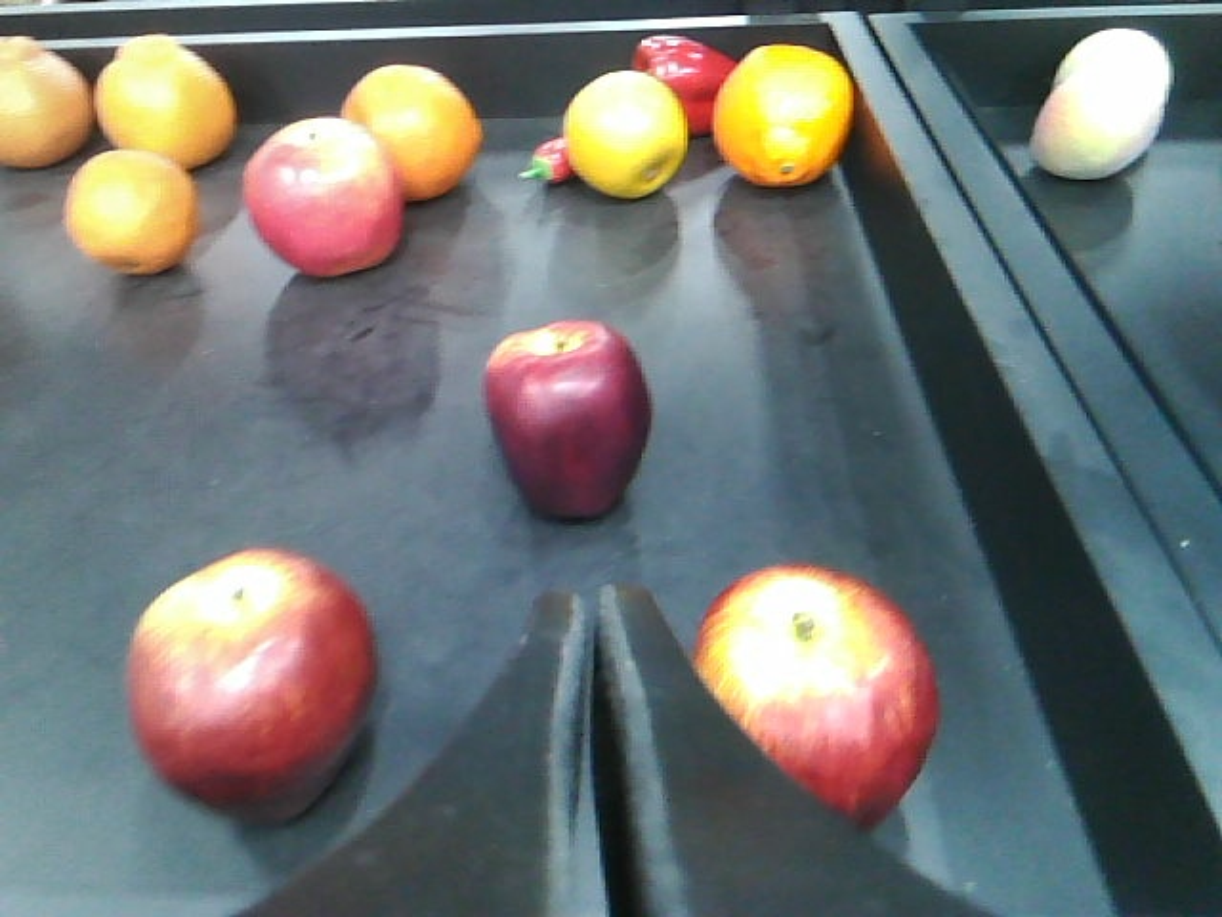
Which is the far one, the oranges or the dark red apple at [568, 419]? oranges
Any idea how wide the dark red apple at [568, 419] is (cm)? 6.9
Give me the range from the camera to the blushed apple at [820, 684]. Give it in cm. 27.5
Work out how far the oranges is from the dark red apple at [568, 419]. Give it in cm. 34.7
